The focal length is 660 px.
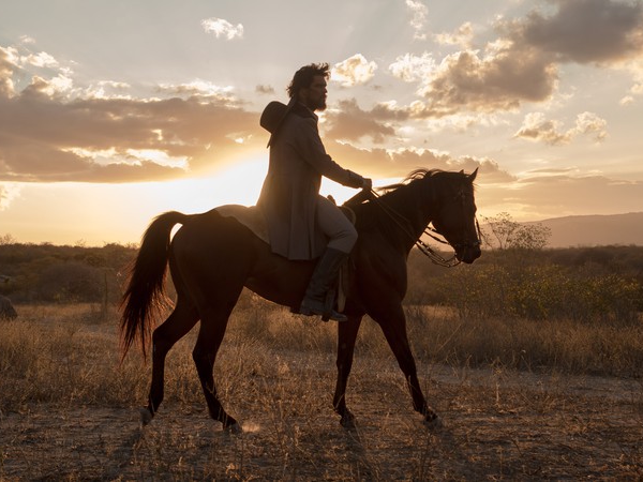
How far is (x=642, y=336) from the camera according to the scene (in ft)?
37.5

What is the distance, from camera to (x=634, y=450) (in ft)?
16.2

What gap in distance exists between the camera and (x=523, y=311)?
16.7m

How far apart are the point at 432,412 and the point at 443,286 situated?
556 inches

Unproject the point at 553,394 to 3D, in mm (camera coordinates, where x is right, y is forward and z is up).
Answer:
(2747, 7721, -1823)

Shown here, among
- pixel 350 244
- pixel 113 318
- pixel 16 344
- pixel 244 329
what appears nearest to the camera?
pixel 350 244

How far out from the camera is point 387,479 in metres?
4.26

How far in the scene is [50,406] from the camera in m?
7.01

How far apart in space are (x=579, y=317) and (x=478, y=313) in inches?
95.9

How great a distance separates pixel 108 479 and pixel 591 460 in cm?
349

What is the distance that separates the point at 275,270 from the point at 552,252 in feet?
174

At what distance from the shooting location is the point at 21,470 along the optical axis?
470cm

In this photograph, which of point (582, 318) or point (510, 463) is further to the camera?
point (582, 318)

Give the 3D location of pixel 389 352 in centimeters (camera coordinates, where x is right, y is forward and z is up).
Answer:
(121, 1171, -198)

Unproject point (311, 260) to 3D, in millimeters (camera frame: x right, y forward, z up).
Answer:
(-92, 6182, -184)

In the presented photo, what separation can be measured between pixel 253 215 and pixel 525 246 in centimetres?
1276

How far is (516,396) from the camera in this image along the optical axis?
754 cm

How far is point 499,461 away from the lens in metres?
4.80

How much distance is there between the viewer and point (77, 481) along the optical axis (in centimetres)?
441

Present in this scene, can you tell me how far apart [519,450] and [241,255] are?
287 cm

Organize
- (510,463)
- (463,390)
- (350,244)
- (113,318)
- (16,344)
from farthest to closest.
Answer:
(113,318), (16,344), (463,390), (350,244), (510,463)
